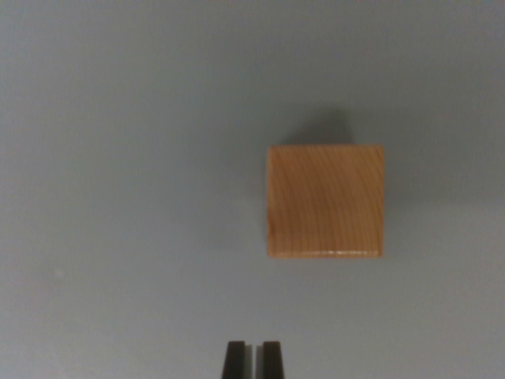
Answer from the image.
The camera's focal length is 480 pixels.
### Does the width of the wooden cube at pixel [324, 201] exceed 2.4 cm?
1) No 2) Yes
2

